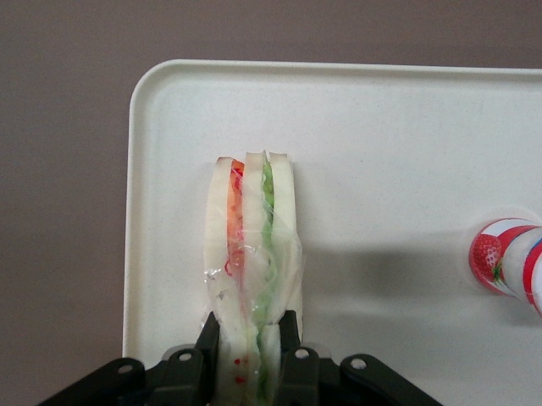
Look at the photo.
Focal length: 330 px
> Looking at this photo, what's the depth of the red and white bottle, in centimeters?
Around 17.9 centimeters.
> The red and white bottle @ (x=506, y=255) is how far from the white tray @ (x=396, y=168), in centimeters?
It's about 7.9 centimeters.
